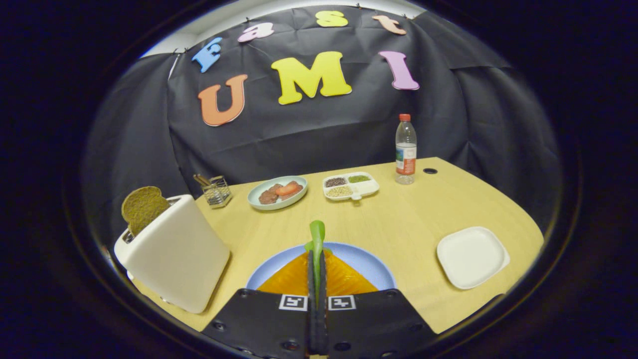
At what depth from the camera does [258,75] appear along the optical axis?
58.9cm

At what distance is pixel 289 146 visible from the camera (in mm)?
757

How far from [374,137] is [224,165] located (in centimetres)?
82.3

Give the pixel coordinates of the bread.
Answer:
(344, 279)

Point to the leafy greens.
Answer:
(317, 234)

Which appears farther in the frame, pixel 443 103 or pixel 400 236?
pixel 443 103

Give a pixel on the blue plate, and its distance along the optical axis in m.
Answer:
(369, 262), 0.203 m

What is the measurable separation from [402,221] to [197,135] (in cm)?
104.9

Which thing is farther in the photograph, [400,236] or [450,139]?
[450,139]

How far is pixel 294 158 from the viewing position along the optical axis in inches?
30.78

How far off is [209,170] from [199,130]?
287 mm

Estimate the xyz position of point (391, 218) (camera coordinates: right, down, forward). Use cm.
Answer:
(14.8, 8.9, 32.2)

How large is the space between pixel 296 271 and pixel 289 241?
0.723ft

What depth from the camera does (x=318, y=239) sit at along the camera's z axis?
0.468 feet

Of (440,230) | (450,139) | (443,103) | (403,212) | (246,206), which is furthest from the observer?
(450,139)

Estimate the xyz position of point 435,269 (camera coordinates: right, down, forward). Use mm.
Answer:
(173, 154, 164)

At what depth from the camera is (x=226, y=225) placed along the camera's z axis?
0.388 meters

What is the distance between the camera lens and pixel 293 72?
598 mm

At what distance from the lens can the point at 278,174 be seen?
81.4 centimetres

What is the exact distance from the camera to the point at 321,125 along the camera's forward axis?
0.719m
